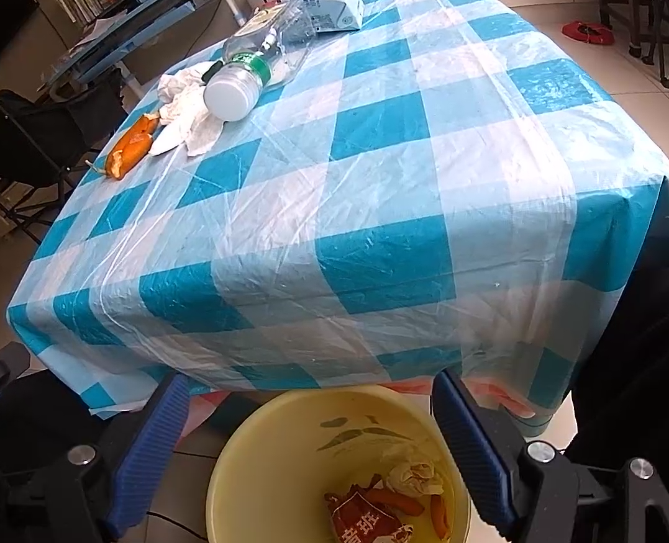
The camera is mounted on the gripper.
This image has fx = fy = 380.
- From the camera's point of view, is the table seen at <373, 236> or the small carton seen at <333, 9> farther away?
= small carton
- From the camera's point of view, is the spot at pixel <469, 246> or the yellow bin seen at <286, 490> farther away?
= yellow bin seen at <286, 490>
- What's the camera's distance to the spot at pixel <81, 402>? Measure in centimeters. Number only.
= 32.0
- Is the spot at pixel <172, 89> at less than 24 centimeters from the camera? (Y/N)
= N
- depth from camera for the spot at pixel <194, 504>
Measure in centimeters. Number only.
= 53.5
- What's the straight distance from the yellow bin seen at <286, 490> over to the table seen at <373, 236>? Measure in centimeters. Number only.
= 33.8
